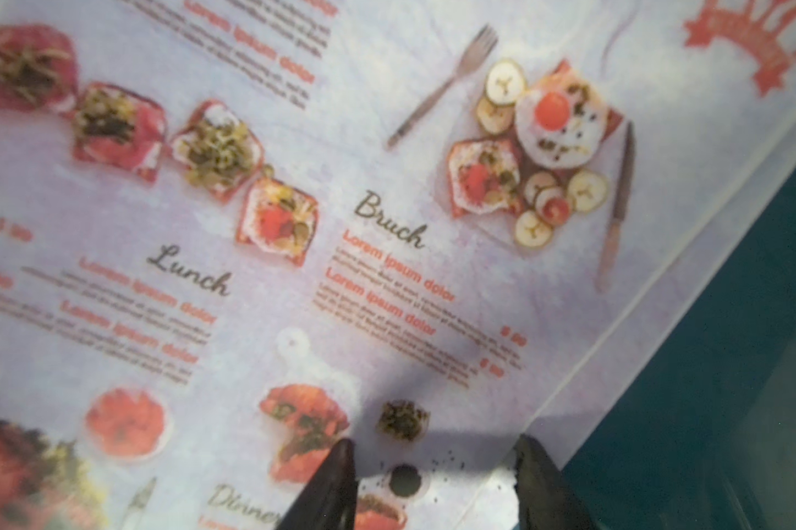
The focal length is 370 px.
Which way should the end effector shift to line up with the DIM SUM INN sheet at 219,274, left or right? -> Left
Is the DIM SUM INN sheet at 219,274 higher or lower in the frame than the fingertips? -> Higher
